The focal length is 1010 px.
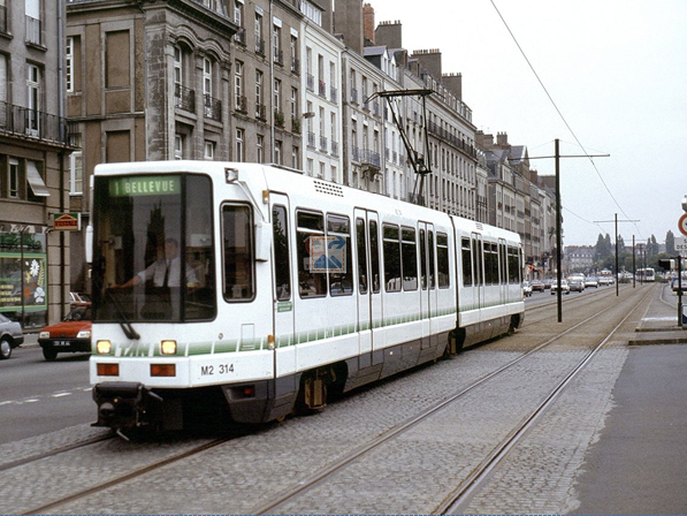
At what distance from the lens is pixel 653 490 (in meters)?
7.89

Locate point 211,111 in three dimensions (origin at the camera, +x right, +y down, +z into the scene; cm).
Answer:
(-585, -649, 4445)

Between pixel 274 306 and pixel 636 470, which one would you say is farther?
pixel 274 306

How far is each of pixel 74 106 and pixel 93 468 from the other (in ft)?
118

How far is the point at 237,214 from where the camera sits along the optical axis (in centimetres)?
1055

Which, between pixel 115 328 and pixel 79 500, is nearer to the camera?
pixel 79 500

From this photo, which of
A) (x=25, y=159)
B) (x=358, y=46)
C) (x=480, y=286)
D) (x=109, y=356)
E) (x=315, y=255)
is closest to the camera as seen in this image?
(x=109, y=356)

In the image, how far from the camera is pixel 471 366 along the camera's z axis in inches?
737

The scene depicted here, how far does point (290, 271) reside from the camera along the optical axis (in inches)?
451

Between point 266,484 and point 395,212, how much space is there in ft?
27.6

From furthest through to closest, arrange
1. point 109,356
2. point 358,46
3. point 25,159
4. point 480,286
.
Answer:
point 358,46 > point 25,159 > point 480,286 > point 109,356

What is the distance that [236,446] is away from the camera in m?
10.0

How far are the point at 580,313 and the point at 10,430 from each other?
3556 cm

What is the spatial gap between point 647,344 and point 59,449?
16448 mm

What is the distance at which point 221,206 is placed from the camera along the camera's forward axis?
34.1 ft

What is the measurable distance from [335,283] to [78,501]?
232 inches

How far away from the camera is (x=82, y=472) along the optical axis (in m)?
8.70

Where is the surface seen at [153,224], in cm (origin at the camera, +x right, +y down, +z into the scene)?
(-194, -35, 1025)

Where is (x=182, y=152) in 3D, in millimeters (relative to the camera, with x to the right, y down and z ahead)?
(-6826, -4462, 42563)

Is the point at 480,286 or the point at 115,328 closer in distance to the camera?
the point at 115,328

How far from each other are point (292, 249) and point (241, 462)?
10.4 ft

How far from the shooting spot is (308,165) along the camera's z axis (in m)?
56.2

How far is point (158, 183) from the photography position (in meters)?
10.3
